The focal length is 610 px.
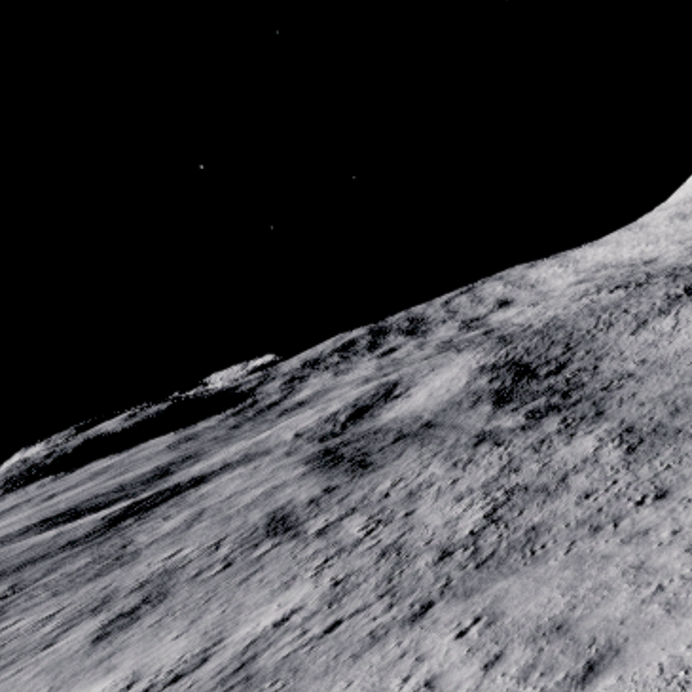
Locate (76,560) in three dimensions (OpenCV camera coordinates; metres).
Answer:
(-17.47, 13.96, 46.50)

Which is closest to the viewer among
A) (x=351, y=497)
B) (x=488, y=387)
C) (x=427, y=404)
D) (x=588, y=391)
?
(x=351, y=497)

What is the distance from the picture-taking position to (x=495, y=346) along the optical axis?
231ft

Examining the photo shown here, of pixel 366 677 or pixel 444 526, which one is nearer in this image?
pixel 366 677

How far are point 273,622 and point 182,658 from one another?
8.75ft

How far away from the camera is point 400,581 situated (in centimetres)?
1718

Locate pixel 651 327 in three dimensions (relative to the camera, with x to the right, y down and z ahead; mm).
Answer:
(26245, -1513, 48865)

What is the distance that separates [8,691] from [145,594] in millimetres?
6457

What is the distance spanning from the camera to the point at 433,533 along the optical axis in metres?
20.7

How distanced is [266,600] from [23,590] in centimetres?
2834

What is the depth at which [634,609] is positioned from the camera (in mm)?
9046

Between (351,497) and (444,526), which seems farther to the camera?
(351,497)

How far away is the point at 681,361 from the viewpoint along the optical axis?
3418 centimetres

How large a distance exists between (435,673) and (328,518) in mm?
20011

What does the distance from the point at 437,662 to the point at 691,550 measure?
15.6ft

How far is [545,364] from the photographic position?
50.6m

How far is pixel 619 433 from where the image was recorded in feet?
78.3

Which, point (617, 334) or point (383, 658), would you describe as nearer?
point (383, 658)

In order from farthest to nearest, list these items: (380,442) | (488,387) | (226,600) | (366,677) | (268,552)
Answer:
1. (488,387)
2. (380,442)
3. (268,552)
4. (226,600)
5. (366,677)

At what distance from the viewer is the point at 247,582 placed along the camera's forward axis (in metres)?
24.8

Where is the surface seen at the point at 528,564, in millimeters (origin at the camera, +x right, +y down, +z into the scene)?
(4216, 4880, 14033)

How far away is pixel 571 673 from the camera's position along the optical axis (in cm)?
801

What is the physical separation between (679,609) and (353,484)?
27526 millimetres
